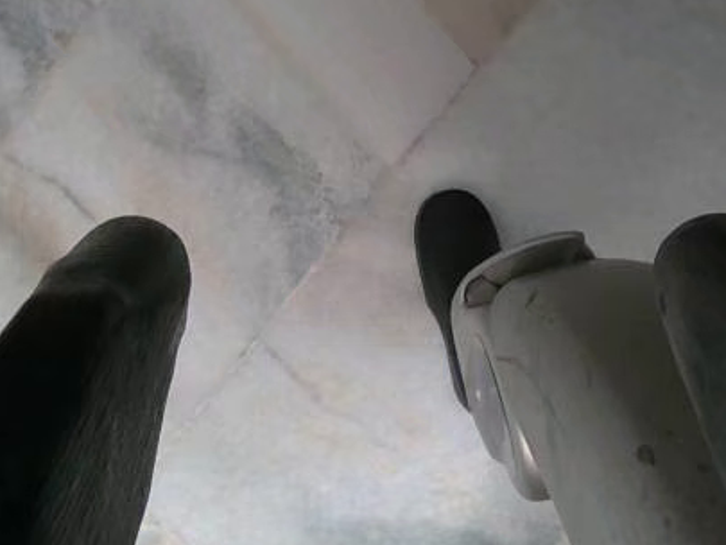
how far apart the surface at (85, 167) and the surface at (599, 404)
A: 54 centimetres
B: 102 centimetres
A: 54 centimetres

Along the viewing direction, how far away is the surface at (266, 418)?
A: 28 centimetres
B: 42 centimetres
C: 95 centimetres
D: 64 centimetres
D: 64 centimetres

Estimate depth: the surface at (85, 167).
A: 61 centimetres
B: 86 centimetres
A: 61 centimetres

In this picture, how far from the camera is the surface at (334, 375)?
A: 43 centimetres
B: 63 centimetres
B: 63 centimetres

